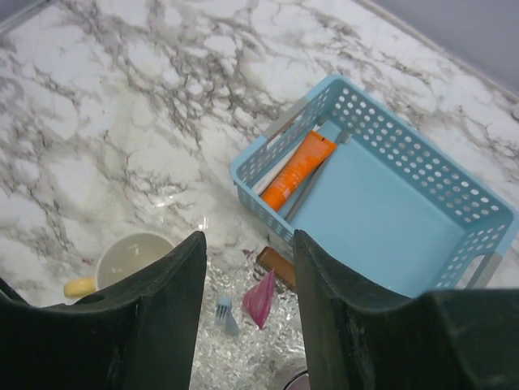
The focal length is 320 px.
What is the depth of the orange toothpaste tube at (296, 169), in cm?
44.5
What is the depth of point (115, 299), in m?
0.07
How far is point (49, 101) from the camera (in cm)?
46.5
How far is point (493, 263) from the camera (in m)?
0.35
